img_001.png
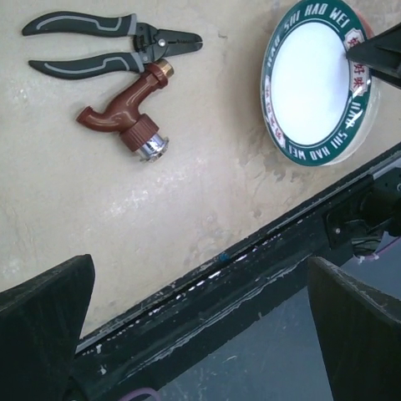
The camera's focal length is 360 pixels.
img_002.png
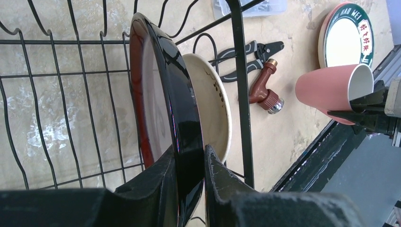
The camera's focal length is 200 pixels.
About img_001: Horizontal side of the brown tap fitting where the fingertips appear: right
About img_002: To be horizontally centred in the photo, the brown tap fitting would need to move left.
